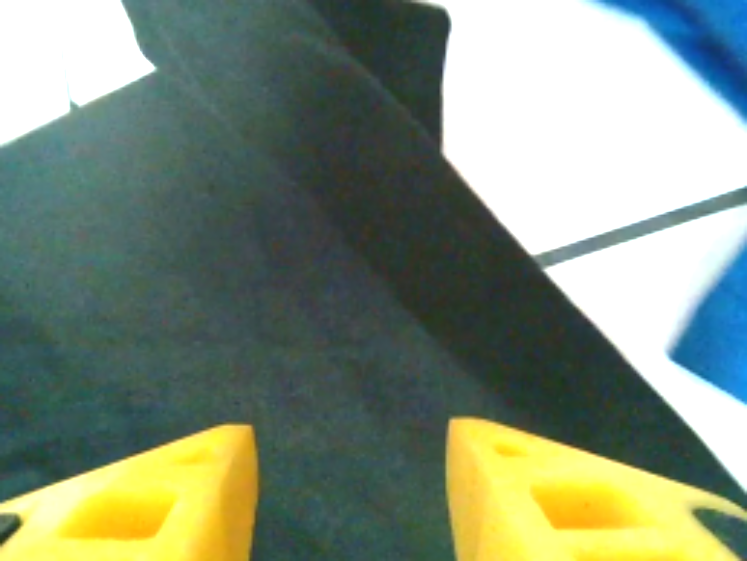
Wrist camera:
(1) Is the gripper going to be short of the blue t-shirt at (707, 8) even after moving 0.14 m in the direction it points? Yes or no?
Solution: No.
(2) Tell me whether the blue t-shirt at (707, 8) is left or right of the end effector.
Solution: Right.
